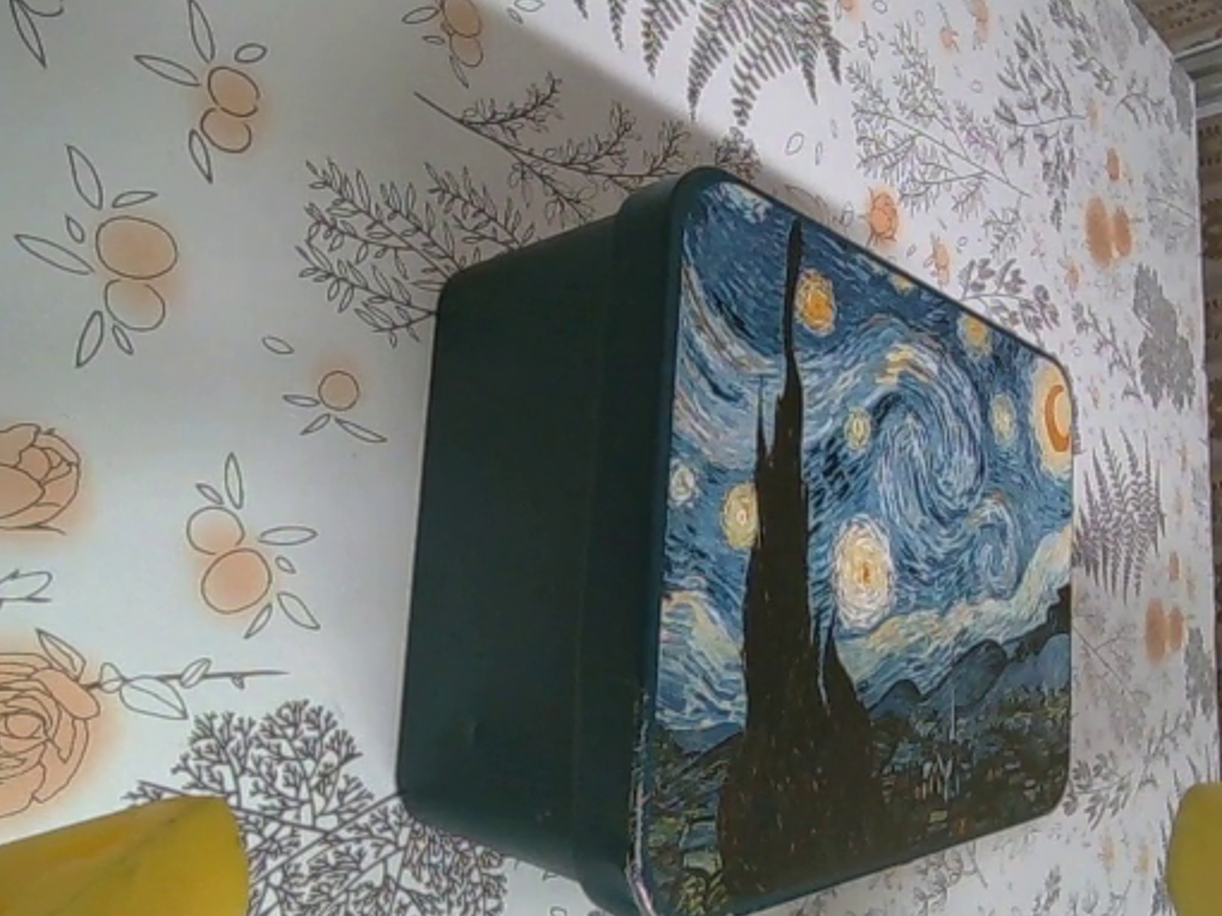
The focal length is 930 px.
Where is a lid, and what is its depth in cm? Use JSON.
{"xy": [857, 711], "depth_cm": 18.6}
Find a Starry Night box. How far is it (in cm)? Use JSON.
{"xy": [740, 646], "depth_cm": 16.1}
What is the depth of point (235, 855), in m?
0.094
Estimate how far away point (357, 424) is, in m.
0.190
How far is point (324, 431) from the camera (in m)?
0.185
